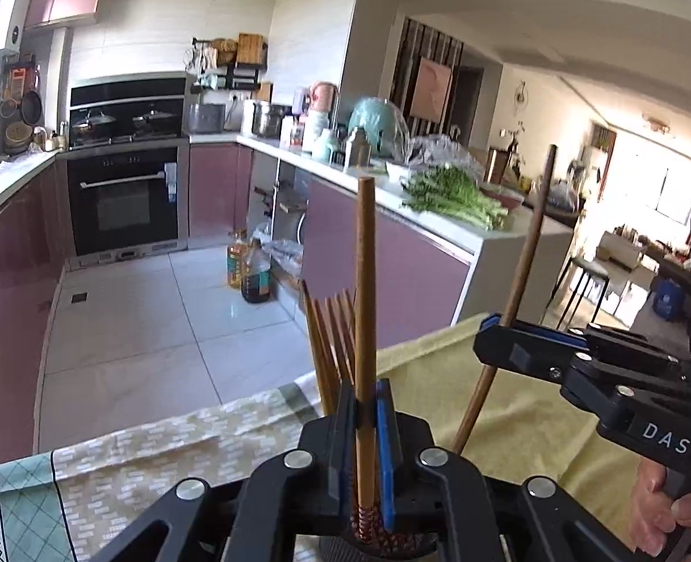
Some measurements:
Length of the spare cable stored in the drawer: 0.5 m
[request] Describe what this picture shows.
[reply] A black gripper is at a wooden stick over a dark holder on a cloth-covered surface, with a second gripper holding another stick at right and a kitchen with pinkish-purple cabinets behind.
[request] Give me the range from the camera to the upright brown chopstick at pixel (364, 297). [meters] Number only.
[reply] 0.11
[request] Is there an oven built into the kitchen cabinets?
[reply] Yes, there's a black oven under the stovetop.
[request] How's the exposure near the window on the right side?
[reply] Overexposed, washed out
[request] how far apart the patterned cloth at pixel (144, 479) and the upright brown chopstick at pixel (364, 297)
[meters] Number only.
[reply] 0.29
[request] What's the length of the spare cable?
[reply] The spare cable is 0.5 m long.
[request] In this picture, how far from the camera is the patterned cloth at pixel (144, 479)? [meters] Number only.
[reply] 0.24
